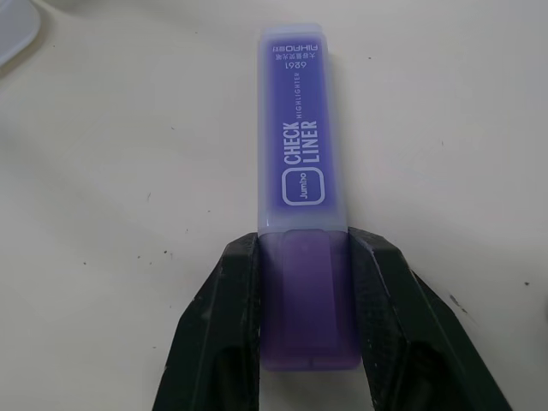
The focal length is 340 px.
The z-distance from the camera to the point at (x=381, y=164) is 11.6 cm.
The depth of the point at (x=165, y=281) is 10.7 cm.
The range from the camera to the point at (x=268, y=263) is 8.7 cm.
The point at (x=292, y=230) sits 8.9 cm from the camera.
